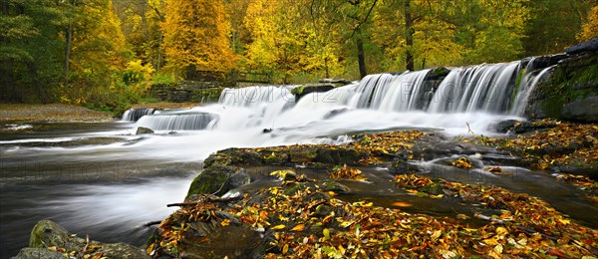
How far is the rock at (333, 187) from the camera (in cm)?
399.3
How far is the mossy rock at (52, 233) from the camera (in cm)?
272.7
